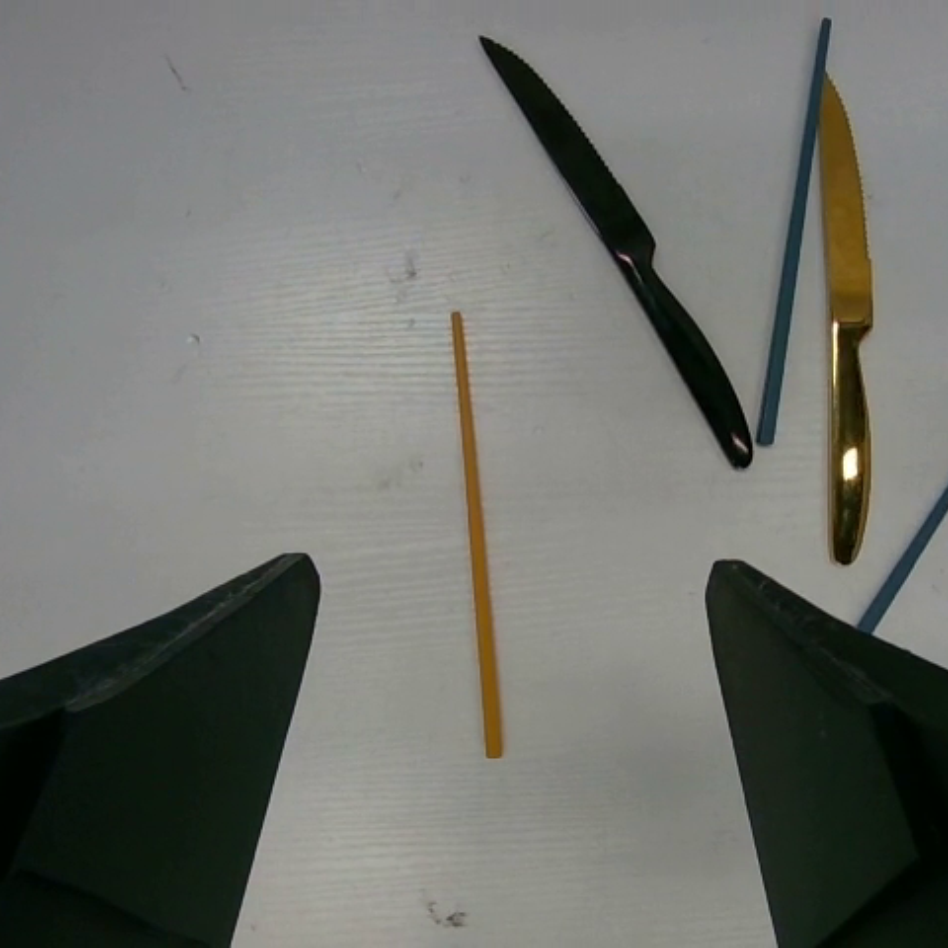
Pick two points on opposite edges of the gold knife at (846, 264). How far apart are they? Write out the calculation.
Real span ≈ 19.7 cm
Opposite edges: (842, 103), (855, 555)
Span in pixels = √((855 − 842)² + (555 − 103)²) = 452 px
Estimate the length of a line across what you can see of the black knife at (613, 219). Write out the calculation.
Real span ≈ 19.8 cm
Opposite edges: (516, 56), (752, 451)
Span in pixels = √((752 − 516)² + (451 − 56)²) = 460 px
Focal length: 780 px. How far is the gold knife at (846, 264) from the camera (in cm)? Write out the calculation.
Depth = focal length × real span / span in pixels = 780 × 19.7 / 452 = 34.0 cm
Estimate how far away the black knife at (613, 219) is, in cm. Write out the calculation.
Depth = focal length × real span / span in pixels = 780 × 19.8 / 460 = 33.6 cm
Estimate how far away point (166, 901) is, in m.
0.093
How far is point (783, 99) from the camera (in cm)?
33.5
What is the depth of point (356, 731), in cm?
32.5
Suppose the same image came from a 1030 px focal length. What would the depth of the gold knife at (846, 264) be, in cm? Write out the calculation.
Depth = focal length × real span / span in pixels = 1030 × 19.7 / 452 = 44.9 cm
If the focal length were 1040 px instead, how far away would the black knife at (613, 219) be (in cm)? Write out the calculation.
Depth = focal length × real span / span in pixels = 1040 × 19.8 / 460 = 44.8 cm
